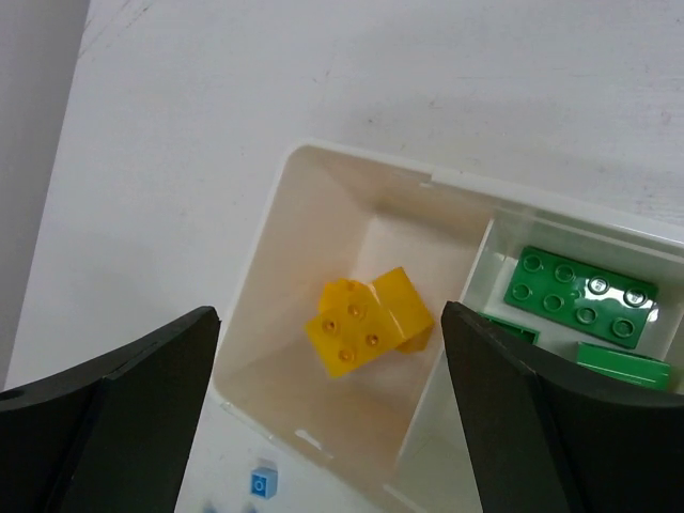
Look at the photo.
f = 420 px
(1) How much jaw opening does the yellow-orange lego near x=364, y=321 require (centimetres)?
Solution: 4.8
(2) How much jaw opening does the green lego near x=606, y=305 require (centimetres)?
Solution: 3.1
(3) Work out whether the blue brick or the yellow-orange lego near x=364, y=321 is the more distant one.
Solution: blue brick
